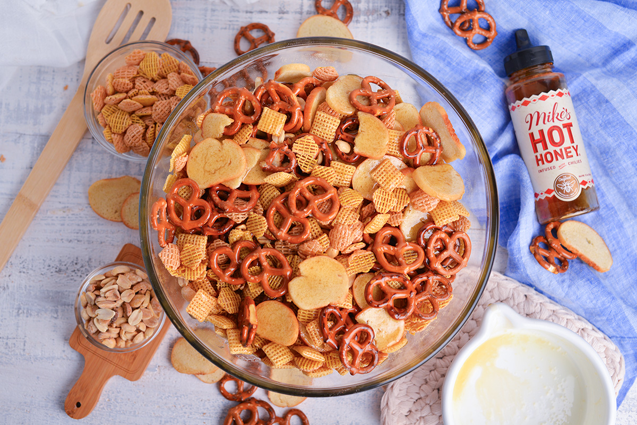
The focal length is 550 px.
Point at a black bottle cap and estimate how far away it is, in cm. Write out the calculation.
Position in the image: (526, 54)
Endpoints: (504, 61), (548, 45)
Size in the image = √((548 − 504)² + (61 − 45)²) = 47 px
True size ≈ 4.1 cm
Depth = focal length × true size ÷ size in the image = 550 × 4.1 ÷ 47 = 48.0 cm
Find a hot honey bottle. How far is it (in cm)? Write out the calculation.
Position in the image: (548, 134)
Endpoints: (519, 29), (571, 216)
Size in the image = √((571 − 519)² + (216 − 29)²) = 194 px
True size ≈ 17.3 cm
Depth = focal length × true size ÷ size in the image = 550 × 17.3 ÷ 194 = 49.0 cm
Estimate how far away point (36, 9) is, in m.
0.519
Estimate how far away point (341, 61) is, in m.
0.459
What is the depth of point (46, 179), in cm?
51.0
